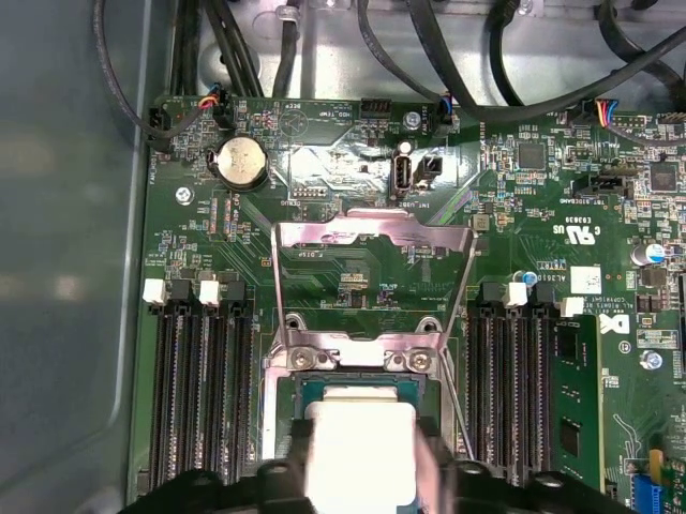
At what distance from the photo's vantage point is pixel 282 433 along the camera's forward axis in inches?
6.55

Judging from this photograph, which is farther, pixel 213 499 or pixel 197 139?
pixel 197 139

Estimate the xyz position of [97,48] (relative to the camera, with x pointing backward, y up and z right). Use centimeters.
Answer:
(-14.1, 7.2, -8.2)

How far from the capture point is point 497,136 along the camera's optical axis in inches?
7.18

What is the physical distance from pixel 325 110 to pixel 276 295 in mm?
82

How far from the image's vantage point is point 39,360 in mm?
118

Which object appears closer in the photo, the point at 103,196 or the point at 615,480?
the point at 103,196

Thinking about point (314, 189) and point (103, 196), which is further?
point (314, 189)

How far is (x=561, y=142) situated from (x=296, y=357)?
144mm

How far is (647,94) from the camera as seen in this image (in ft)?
0.647

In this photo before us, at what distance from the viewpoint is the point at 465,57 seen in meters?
0.199

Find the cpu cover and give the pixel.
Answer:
(375, 233)

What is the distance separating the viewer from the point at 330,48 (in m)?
0.199

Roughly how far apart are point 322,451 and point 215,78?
169mm

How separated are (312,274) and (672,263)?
0.501ft

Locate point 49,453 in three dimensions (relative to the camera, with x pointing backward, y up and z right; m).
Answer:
(-0.123, -0.056, -0.085)

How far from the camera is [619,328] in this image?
0.175 meters

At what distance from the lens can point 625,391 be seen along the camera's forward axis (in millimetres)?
173
